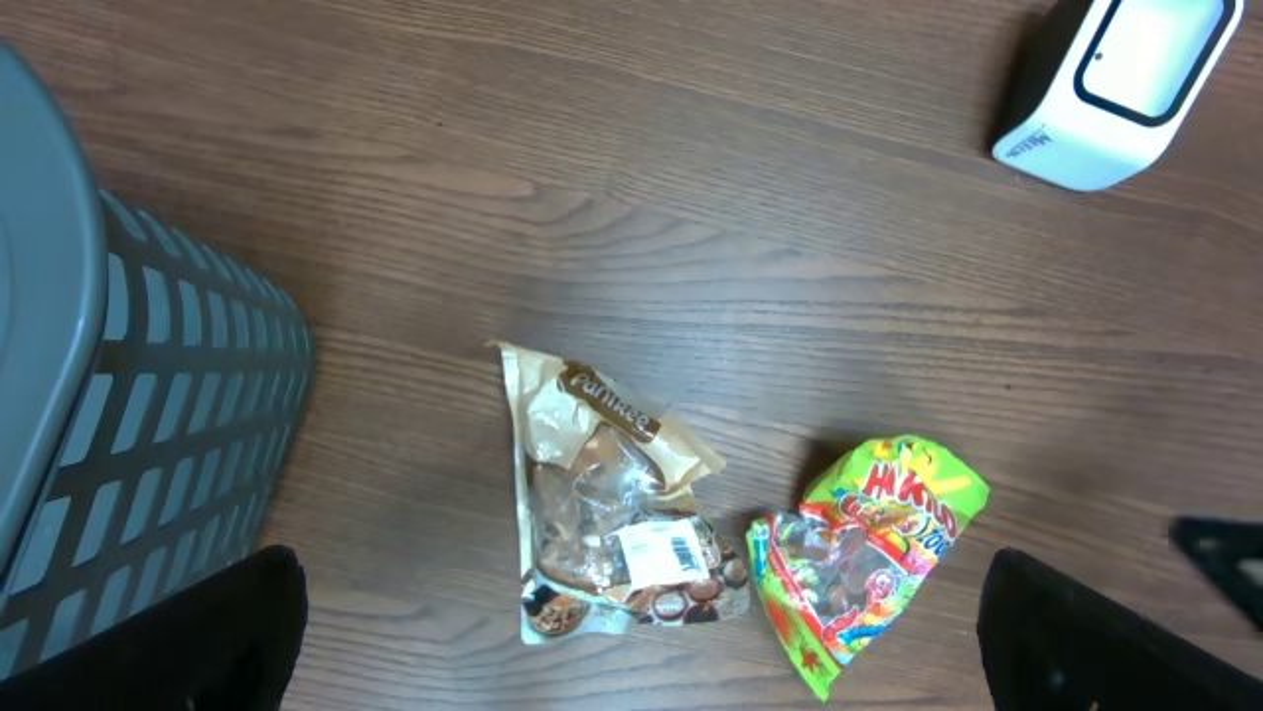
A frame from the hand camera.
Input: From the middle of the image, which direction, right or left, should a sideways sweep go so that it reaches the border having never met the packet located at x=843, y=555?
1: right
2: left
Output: 2: left
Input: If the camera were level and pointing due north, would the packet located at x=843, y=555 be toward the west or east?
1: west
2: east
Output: 2: east
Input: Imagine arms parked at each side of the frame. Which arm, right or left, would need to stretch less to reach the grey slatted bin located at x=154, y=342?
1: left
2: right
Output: 1: left
